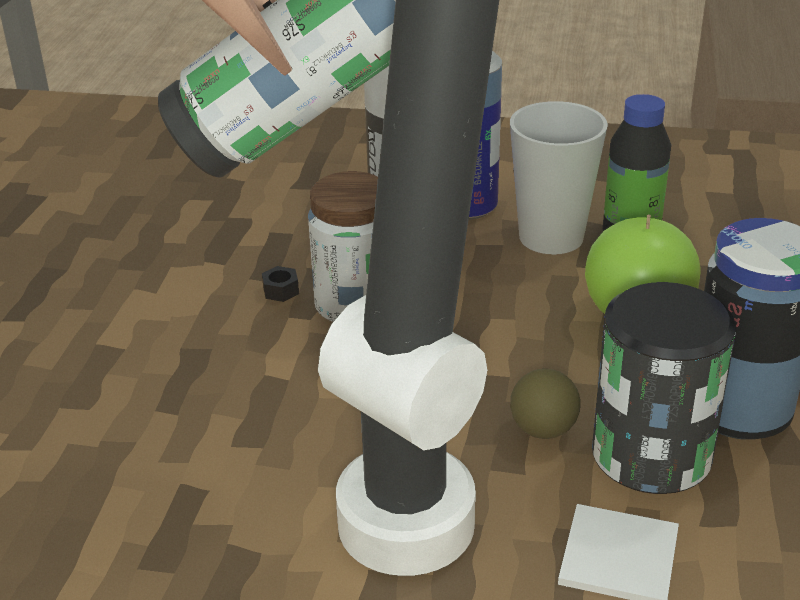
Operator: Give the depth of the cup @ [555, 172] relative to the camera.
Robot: Somewhere near 0.883 m.
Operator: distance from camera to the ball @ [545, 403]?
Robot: The ball @ [545, 403] sits about 0.730 m away.
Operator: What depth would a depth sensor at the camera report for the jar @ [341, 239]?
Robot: Approximately 0.812 m.
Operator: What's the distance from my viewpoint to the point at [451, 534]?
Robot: Depth: 0.656 m.
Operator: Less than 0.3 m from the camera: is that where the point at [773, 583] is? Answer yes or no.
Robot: no
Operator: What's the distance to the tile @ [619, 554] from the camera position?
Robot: Approximately 0.669 m.
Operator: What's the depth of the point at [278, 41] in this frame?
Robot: Around 0.619 m.
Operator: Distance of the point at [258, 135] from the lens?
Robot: Roughly 0.640 m.
